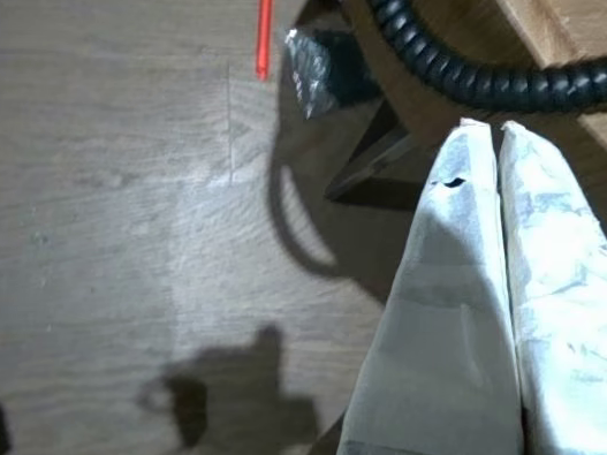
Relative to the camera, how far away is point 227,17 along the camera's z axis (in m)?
0.835

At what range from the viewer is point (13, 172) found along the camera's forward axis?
0.797m

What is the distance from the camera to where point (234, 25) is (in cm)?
83.5

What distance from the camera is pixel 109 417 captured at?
788mm

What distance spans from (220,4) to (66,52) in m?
0.167

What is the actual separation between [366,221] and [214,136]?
0.188 meters

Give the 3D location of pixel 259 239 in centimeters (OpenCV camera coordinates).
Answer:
(-4.4, 1.2, 81.7)

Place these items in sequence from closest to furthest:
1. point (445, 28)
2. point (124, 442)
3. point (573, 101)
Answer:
1. point (573, 101)
2. point (445, 28)
3. point (124, 442)

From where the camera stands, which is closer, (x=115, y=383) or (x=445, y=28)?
(x=445, y=28)

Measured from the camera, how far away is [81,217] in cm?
80.0

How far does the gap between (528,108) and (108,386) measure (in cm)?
65.8

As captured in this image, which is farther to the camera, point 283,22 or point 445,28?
point 283,22

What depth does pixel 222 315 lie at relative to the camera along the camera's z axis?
80.7 centimetres

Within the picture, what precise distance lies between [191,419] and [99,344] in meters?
0.119

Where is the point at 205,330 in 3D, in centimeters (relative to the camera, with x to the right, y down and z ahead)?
(-9.8, 10.5, 80.4)

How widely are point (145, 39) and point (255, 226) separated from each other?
0.231 metres

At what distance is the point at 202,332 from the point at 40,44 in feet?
1.117

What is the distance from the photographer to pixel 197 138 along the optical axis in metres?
0.818

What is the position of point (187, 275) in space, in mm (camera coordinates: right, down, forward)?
(-117, 49, 806)

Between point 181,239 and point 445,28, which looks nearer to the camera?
point 445,28

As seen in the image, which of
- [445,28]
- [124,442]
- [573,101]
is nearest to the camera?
[573,101]

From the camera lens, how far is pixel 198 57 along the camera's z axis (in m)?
0.827

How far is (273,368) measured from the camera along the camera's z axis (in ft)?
2.652
